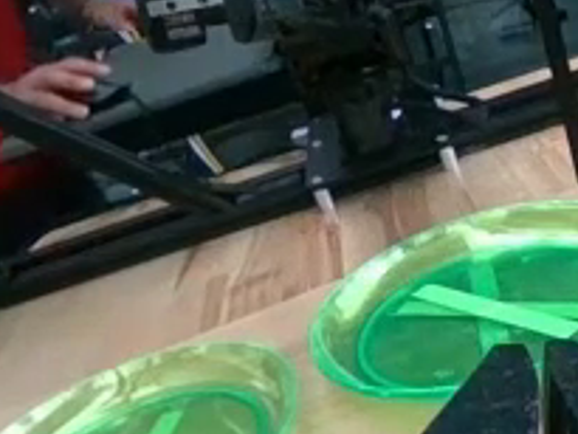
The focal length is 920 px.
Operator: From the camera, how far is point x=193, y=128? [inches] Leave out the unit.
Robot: 44.8
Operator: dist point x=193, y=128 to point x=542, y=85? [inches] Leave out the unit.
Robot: 18.7
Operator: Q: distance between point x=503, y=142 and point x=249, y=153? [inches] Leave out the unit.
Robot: 13.7
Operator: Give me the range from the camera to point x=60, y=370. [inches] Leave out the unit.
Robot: 25.4
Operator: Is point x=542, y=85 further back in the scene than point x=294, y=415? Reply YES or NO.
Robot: YES
